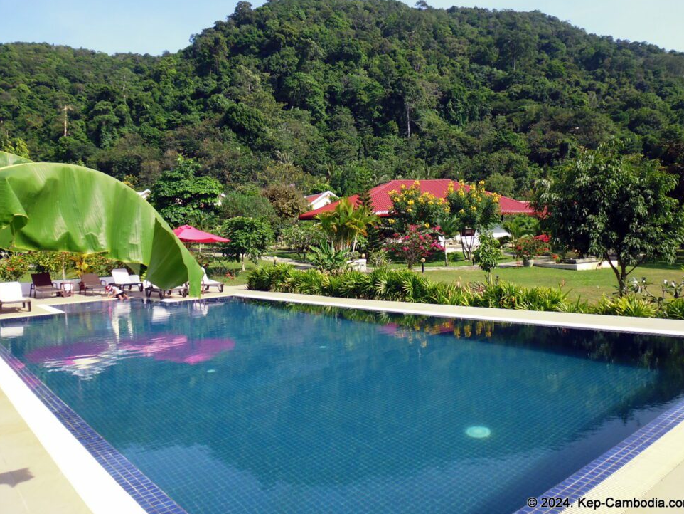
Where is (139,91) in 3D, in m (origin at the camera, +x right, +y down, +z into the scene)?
(-29.31, -23.97, 74.52)

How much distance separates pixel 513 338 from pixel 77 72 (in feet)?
285

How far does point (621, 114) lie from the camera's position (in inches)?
2367

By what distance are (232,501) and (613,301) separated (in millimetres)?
9809

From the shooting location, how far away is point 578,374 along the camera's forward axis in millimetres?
7968

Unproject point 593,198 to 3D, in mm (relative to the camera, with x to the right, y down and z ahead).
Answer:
(5765, -1346, 11728)

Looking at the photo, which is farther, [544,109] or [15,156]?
[544,109]

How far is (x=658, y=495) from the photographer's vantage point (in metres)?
3.96

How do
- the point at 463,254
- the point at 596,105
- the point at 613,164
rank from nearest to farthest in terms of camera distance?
the point at 613,164 → the point at 463,254 → the point at 596,105

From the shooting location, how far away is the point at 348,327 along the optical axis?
1159cm

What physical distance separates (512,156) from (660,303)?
46.4 meters

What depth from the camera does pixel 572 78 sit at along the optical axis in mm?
76889

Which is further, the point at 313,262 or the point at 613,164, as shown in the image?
the point at 313,262

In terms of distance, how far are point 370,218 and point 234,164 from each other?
36145mm

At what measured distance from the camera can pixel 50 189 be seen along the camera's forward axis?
10.7 ft

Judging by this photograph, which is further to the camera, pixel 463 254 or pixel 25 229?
pixel 463 254

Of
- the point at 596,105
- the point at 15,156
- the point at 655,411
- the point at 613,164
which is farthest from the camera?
the point at 596,105

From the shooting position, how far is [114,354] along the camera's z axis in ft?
31.5

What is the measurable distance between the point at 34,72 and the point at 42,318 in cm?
7643

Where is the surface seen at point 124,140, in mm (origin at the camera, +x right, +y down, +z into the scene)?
(-26078, -13922, 61619)

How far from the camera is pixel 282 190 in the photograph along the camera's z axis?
104 feet

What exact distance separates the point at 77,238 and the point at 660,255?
1221 cm

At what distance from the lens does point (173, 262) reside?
3497 mm
